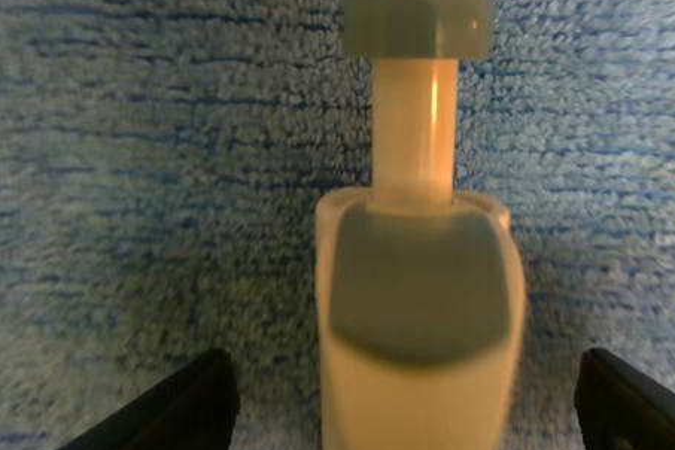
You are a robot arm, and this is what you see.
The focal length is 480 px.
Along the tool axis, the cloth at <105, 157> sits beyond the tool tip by 0.01 meters.
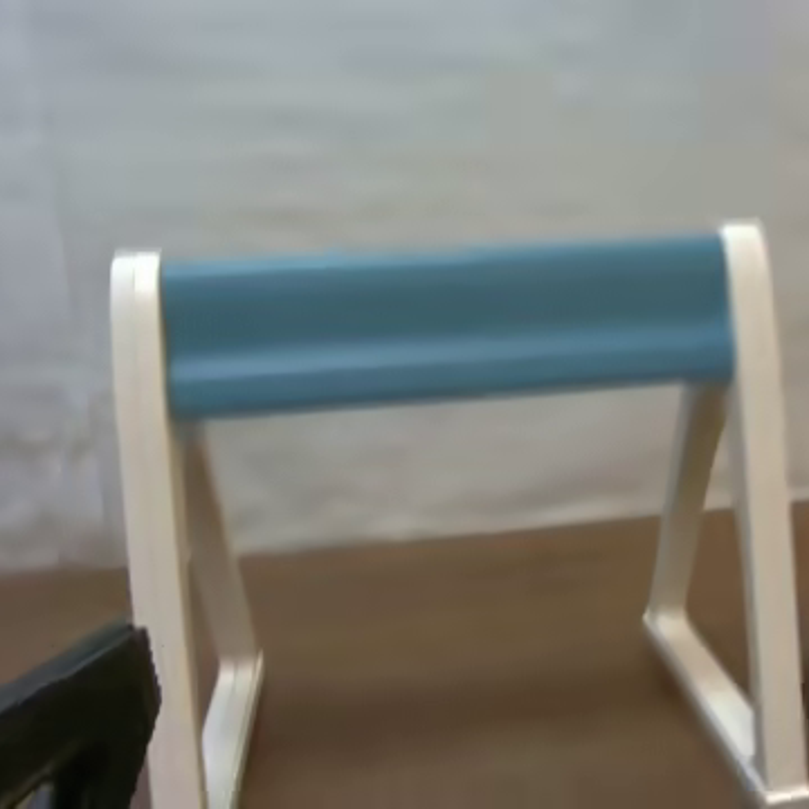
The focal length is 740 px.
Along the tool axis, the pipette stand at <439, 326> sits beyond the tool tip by 0.24 meters.
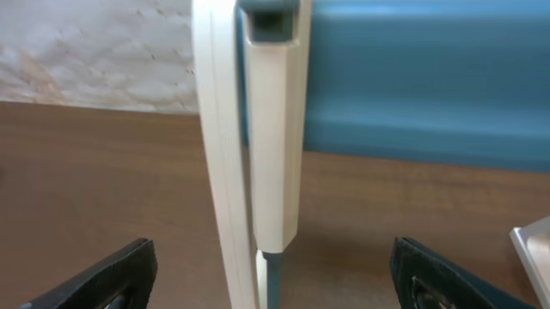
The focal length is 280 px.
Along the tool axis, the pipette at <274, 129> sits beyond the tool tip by 0.04 meters.
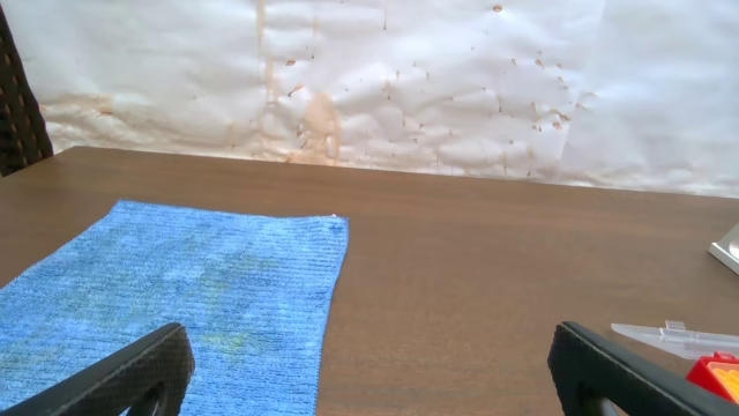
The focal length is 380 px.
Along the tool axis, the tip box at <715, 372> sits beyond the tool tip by 0.14 meters.
